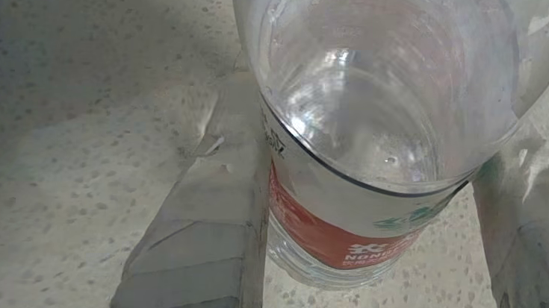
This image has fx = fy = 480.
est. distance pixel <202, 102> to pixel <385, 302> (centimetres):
10.7
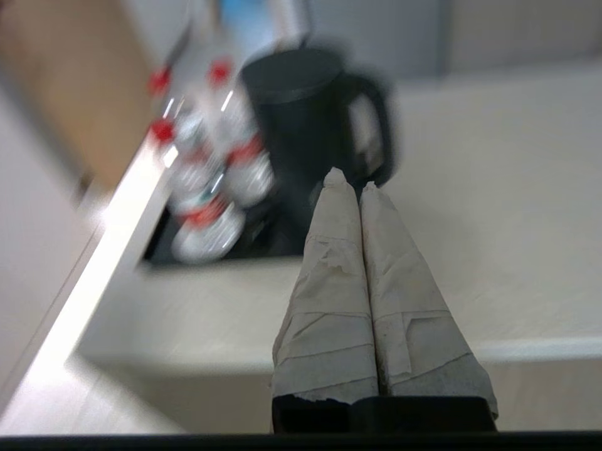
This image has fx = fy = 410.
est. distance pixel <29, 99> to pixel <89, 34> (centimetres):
53.7
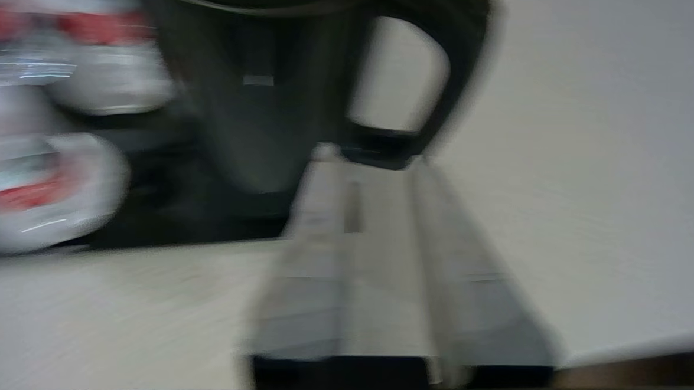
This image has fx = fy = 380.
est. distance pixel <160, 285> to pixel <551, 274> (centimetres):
34.7
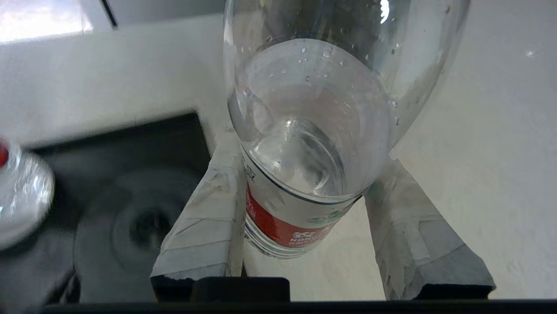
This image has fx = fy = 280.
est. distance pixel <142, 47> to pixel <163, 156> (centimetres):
20.4
